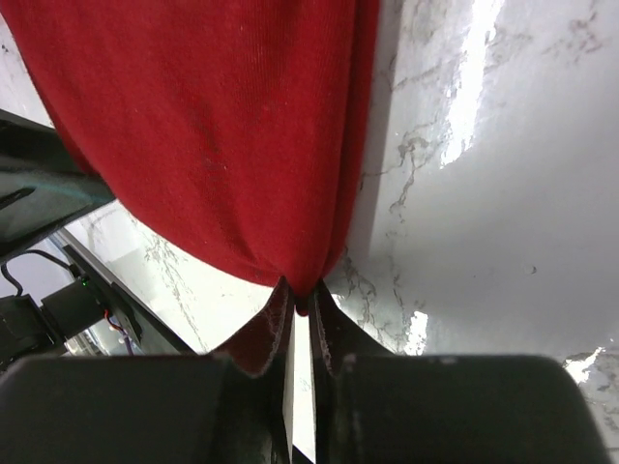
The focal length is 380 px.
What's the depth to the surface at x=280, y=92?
About 4 inches.
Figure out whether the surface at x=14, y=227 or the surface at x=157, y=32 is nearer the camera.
The surface at x=157, y=32.
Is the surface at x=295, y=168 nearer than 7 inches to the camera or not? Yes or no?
Yes.
